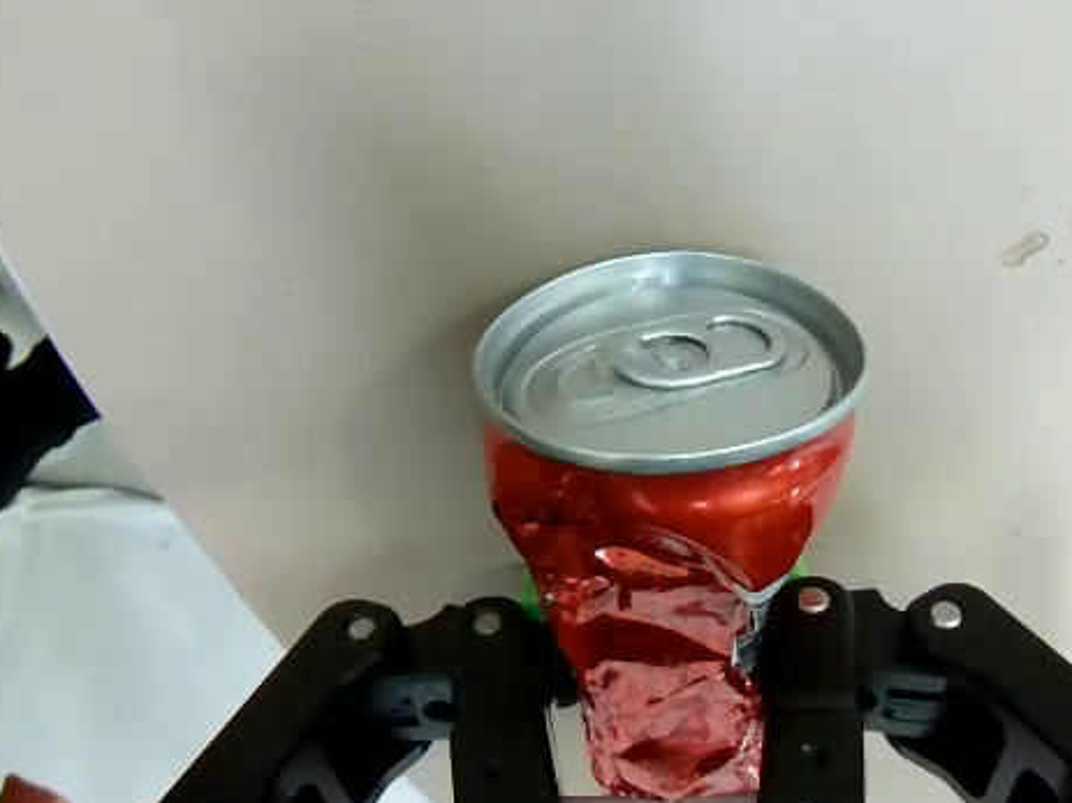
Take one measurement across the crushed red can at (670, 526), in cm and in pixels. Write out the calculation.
Real size ≈ 4.4 cm
Endpoints: (503, 526), (816, 526)
Size in the image = 816 - 503 = 313 px
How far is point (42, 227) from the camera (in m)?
0.129
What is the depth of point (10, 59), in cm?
11.7
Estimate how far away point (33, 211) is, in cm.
12.8
